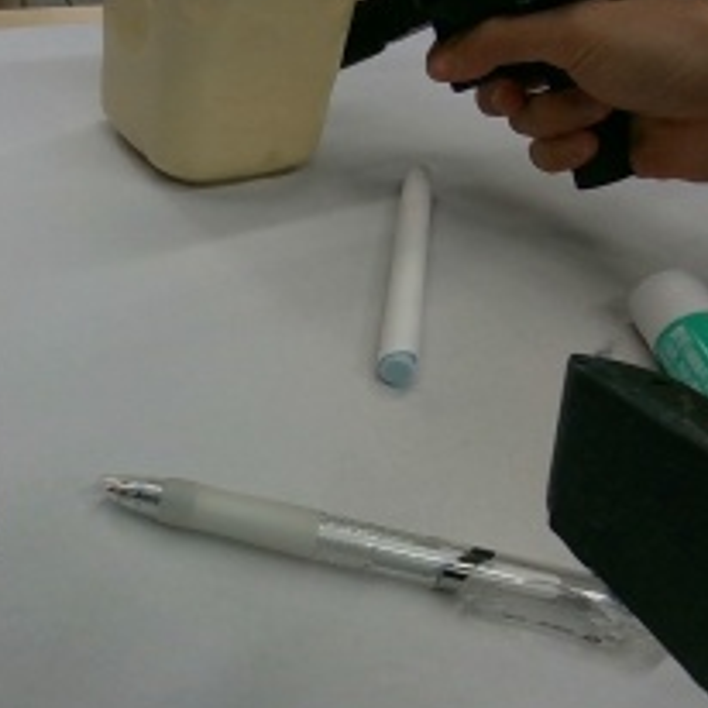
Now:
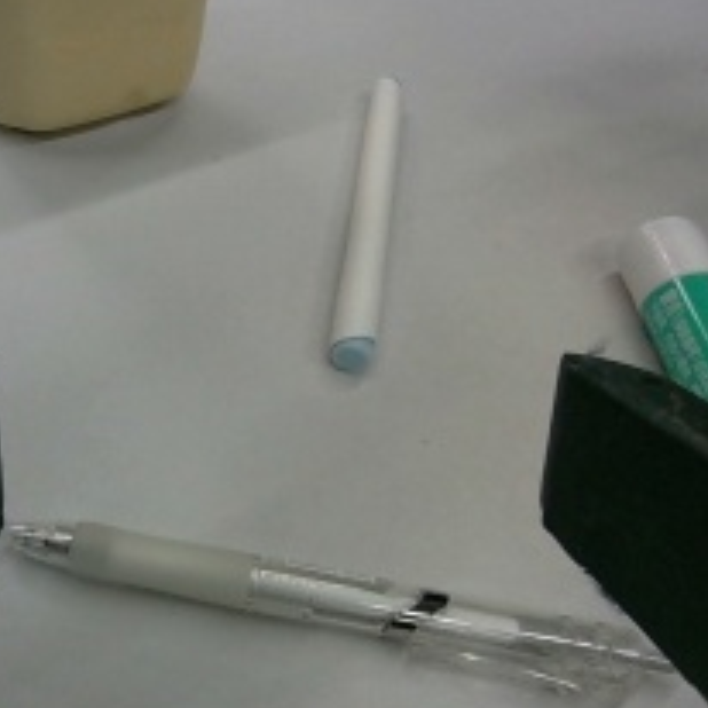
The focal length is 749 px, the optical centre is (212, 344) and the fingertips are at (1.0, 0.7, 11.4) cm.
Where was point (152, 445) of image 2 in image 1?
[227, 429]
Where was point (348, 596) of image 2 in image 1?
[404, 548]
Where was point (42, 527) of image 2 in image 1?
[136, 480]
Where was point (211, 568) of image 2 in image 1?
[282, 521]
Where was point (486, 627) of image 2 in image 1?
[531, 580]
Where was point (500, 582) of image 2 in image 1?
[540, 554]
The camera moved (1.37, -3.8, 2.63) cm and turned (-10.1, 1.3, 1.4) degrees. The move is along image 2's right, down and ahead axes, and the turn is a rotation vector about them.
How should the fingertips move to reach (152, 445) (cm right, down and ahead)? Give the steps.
Same point in image 1: (227, 429)
Lens distortion: small
Without the rotation = (227, 429) rotated by (10.1, -1.3, -1.4) degrees = (210, 296)
Disparity in y = 296 - 445 = -149 px
Pixels from centre = 296 - 344 = -48 px
Depth = (focal length × move down - pixels from centre × move ahead) / disparity = (749 × (-3.8) - (-48) × 2.63) / (-149) = (-2846.2 - (-126.24)) / (-149) = -2719.96 / (-149) = 18.3 cm
Right of the camera = (x - centre x) × depth / focal length = (152 - 212) × 18.3 / 749 = -1.5 cm
Down from the camera = (y - centre y) × depth / focal length = (445 - 344) × 18.3 / 749 = 2.5 cm
Offset = (right, down, depth) - fingertips = (-1.5, 2.5, 18.3) - (1.0, 0.7, 11.4) = (-2.5, 1.8, 6.9) cm
Between the fingers? no
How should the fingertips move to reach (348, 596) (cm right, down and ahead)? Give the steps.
Same point in image 1: (404, 548)
Lens distortion: small
Without the rotation = (404, 548) rotated by (10.1, -1.3, -1.4) degrees = (384, 406)
Disparity in y = 406 - 596 = -190 px
Pixels from centre = 406 - 344 = 62 px
Depth = (focal length × move down - pixels from centre × move ahead) / disparity = (749 × (-3.8) - 62 × 2.63) / (-190) = (-2846.2 - 163.06) / (-190) = -3009.26 / (-190) = 15.8 cm
Right of the camera = (x - centre x) × depth / focal length = (348 - 212) × 15.8 / 749 = 2.9 cm
Down from the camera = (y - centre y) × depth / focal length = (596 - 344) × 15.8 / 749 = 5.3 cm
Offset = (right, down, depth) - fingertips = (2.9, 5.3, 15.8) - (1.0, 0.7, 11.4) = (1.9, 4.6, 4.4) cm
Between the fingers? no
